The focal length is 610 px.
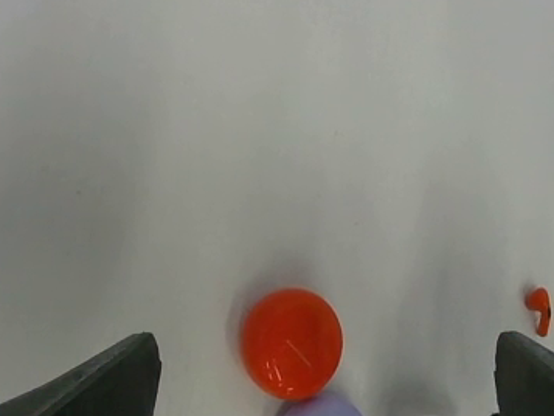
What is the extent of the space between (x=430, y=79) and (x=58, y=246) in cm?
22.0

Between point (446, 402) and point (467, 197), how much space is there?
12.0cm

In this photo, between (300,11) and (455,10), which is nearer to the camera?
(300,11)

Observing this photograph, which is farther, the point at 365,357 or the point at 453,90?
the point at 453,90

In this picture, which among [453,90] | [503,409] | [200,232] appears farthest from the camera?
[453,90]

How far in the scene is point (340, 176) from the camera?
304 millimetres

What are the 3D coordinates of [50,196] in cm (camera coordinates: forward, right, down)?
(23.3, -8.3, -0.4)

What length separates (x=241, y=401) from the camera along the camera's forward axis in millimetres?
262

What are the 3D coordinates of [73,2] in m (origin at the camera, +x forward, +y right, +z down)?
(0.246, -0.077, -0.078)

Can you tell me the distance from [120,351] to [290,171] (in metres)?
0.172

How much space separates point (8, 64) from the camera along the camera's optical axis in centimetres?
23.1

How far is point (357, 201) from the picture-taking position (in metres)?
0.308

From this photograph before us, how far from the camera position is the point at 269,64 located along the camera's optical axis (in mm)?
289

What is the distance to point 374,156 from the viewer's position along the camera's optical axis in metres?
0.317

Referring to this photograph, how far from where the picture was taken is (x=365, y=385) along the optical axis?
29.8 cm

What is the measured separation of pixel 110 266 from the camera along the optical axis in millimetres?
240

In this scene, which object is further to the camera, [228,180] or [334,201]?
[334,201]

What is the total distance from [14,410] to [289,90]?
0.720 feet

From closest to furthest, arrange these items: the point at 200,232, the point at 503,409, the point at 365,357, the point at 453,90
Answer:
the point at 503,409
the point at 200,232
the point at 365,357
the point at 453,90

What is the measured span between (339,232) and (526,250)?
0.496 ft

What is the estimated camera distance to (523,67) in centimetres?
39.2

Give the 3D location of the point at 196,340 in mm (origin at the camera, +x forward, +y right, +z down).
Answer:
(255, -34, 56)

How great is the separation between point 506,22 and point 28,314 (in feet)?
1.074
